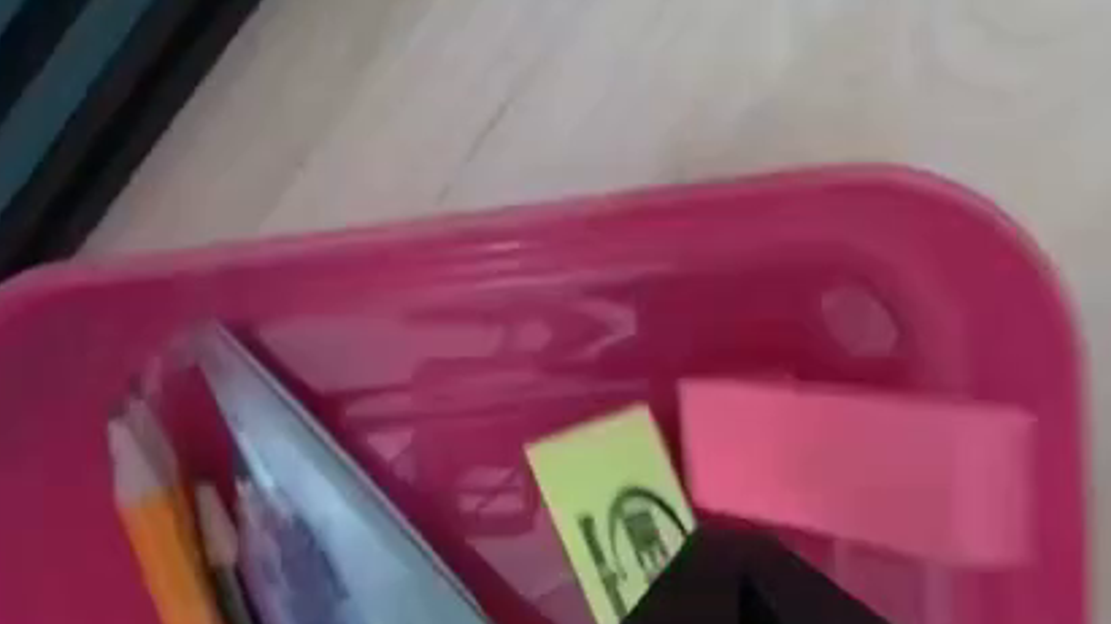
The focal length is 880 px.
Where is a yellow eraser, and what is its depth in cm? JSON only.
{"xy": [604, 465], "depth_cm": 12.8}
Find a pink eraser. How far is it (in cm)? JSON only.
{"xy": [885, 468], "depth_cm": 10.7}
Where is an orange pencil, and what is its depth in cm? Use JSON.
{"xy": [147, 495], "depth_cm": 12.6}
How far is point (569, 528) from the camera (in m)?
0.130
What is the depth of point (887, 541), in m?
0.108
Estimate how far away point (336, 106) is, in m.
0.129
